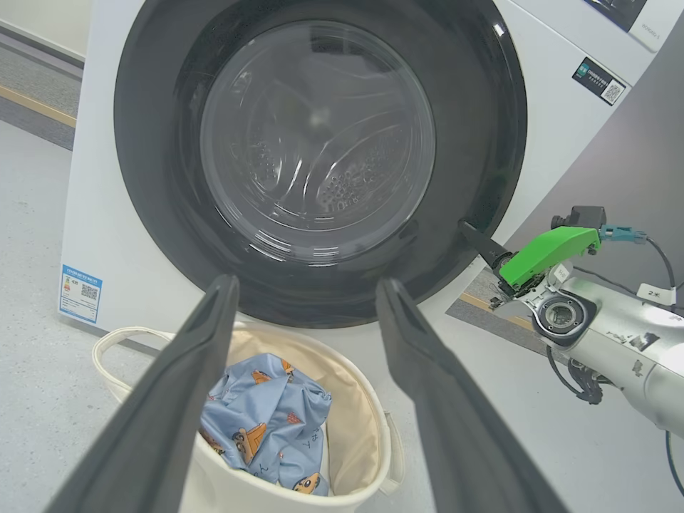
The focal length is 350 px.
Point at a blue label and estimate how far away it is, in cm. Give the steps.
Location: (80, 292)
Endpoints: (60, 291), (100, 297)
Size in the image = √((100 - 60)² + (297 - 291)²) = 40 px
Actual size ≈ 7.3 cm
Depth = focal length × actual size / size in the image = 350 × 7.3 / 40 = 63.9 cm
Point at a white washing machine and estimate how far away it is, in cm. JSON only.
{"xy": [92, 214], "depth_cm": 50.8}
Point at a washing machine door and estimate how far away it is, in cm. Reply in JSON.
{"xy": [157, 199], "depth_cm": 45.3}
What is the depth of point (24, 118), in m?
1.127
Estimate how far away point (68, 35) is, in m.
1.075
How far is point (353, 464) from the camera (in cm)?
50.3
